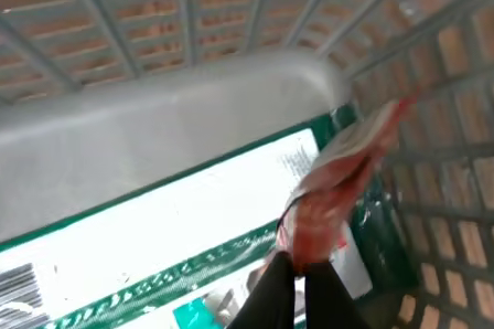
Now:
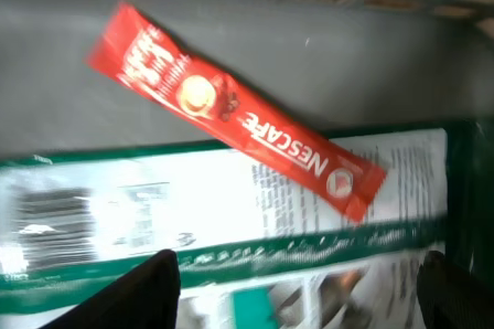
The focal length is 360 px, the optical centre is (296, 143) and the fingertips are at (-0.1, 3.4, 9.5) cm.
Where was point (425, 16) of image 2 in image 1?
[251, 52]
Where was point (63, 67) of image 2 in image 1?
out of view
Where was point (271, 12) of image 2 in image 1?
[139, 87]
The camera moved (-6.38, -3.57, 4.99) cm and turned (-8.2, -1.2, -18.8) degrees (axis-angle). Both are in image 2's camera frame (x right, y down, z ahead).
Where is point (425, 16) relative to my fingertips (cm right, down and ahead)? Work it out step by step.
In image 1: (251, 52)
Lens distortion: small
Without the rotation = (251, 52) rotated by (8.2, 1.2, 18.8) degrees = (298, -13)
Parallax in x = 298 - 425 = -127 px
Pixels from centre = 298 - 296 = 2 px
Depth = (focal length * move right - pixels from centre * move ahead) / parallax = (360 * (-6.38) - 2 * 4.99) / (-127) = (-2296.8 - 9.98) / (-127) = -2306.78 / (-127) = 18.2 cm
Right of the camera = (x - centre x) * depth / focal length = (425 - 296) * 18.2 / 360 = 6.5 cm
Down from the camera = (y - centre y) * depth / focal length = (16 - 143) * 18.2 / 360 = -6.4 cm
From the fingertips = (right, down, depth) - fingertips = (6.5, -6.4, 18.2) - (-0.1, 3.4, 9.5) = (6.6, -9.8, 8.7) cm
Is that point where the fingertips would close? no
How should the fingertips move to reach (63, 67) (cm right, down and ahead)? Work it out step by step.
In image 1: out of view, so can't triangulate
Depth ≈ 16.8 cm
Right of the camera = (x - centre x) * depth / focal length = (63 - 296) * 16.8 / 360 = -10.9 cm
Down from the camera = (y - centre y) * depth / focal length = (67 - 143) * 16.8 / 360 = -3.5 cm
From the fingertips = (right, down, depth) - fingertips = (-10.9, -3.5, 16.8) - (-0.1, 3.4, 9.5) = (-10.8, -6.9, 7.3) cm
Is that point where the fingertips would close? no
